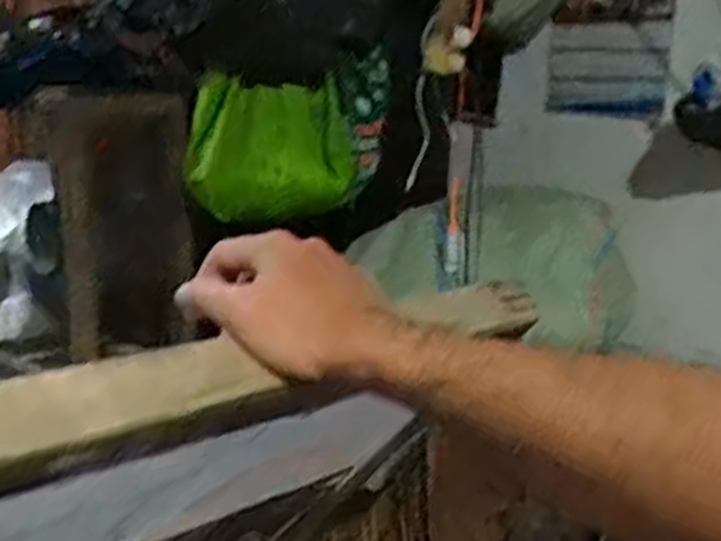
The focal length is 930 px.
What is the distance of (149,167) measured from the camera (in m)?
1.59

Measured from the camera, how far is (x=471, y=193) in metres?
1.62

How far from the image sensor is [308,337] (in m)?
0.48

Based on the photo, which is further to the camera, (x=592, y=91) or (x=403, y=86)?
(x=592, y=91)

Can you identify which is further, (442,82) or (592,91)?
(592,91)

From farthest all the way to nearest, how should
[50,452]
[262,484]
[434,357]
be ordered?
[262,484]
[434,357]
[50,452]

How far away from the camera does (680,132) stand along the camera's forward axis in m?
1.80

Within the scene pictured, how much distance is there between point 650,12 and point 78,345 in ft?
3.88

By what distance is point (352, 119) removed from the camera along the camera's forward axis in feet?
5.03

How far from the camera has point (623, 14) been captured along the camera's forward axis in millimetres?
1773

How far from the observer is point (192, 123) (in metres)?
1.56

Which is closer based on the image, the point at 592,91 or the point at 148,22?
the point at 148,22

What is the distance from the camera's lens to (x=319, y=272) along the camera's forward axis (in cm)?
51.0

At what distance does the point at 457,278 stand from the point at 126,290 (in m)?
0.59

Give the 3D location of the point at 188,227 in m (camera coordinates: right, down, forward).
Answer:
(-0.296, -0.074, 1.616)

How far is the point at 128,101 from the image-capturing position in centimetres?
156.8

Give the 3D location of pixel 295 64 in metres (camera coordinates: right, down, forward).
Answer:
(-0.103, -0.326, 1.480)

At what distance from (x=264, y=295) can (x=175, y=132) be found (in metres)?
1.13

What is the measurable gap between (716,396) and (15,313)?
1772 mm

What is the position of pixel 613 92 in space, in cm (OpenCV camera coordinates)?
(54.5, -38.4, 200.6)

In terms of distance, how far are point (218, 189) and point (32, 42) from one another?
439 mm

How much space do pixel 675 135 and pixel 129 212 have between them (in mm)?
1047

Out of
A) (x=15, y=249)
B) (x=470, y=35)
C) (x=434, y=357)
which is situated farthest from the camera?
(x=15, y=249)
